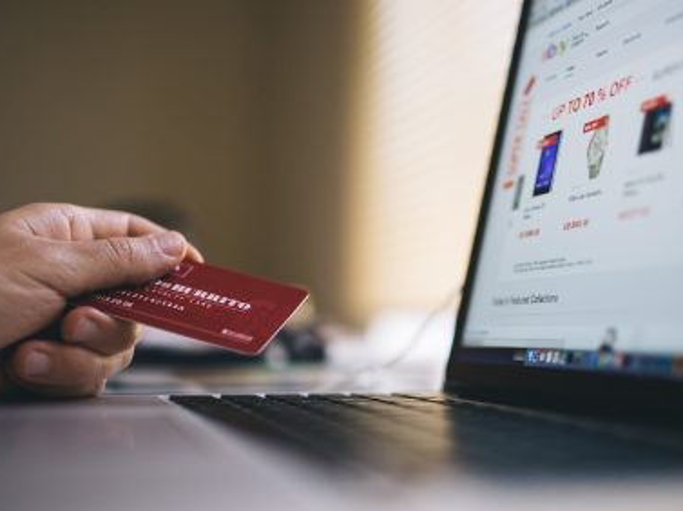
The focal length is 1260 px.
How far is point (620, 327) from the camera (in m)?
0.368
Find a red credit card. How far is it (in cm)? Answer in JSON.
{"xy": [207, 305], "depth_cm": 43.9}
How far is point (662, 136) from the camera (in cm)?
36.7
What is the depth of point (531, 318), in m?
0.420
